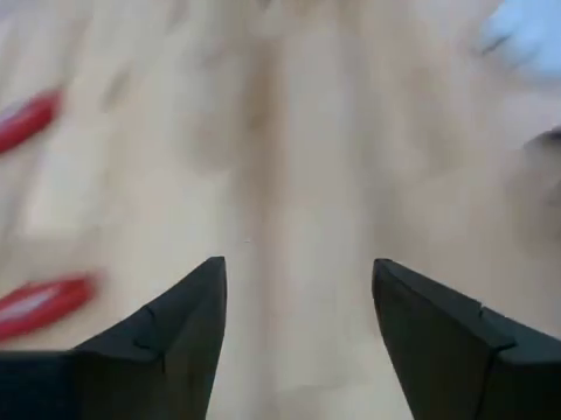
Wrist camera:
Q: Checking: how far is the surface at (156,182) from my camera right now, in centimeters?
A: About 28.3 cm from the camera.
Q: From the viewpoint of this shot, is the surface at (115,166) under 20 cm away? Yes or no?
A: no
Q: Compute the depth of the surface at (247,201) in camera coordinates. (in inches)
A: About 11.3 in.
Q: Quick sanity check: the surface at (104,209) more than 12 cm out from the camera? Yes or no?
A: yes
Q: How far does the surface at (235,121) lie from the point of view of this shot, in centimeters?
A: Around 32.3 cm.
